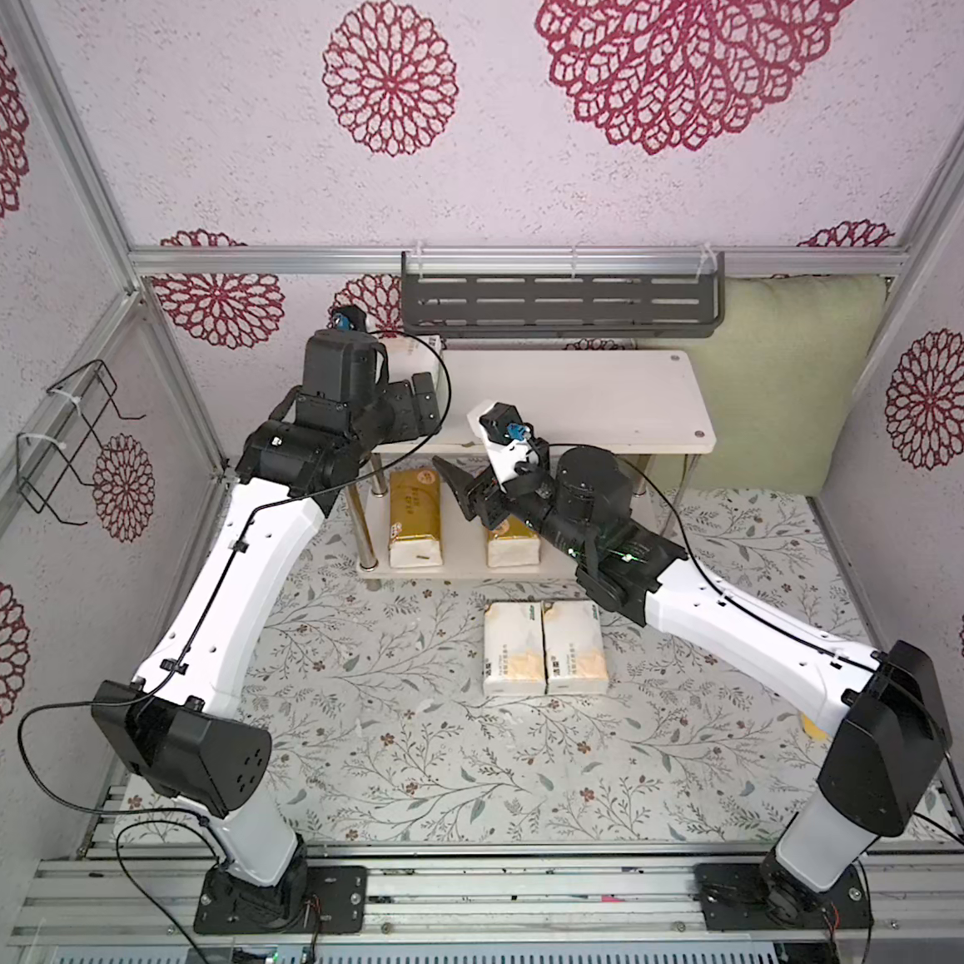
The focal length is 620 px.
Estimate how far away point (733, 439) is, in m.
1.071
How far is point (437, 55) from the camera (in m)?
0.768
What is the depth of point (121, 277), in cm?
94.4
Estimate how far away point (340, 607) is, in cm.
102.9
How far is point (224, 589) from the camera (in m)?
0.462
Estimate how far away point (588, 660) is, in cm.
89.9
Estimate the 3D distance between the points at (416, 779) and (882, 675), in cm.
59.6
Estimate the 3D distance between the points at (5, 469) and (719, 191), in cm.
100.4
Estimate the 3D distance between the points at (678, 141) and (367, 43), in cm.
42.7
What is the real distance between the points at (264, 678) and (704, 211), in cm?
97.0
